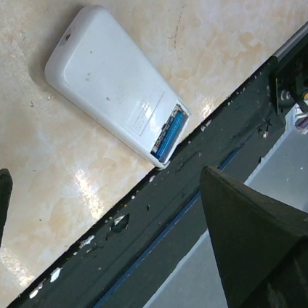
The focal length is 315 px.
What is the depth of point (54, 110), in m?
0.192
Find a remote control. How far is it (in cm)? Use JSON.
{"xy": [114, 94], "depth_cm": 19.6}
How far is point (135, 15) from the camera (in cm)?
21.4
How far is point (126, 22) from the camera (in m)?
0.211
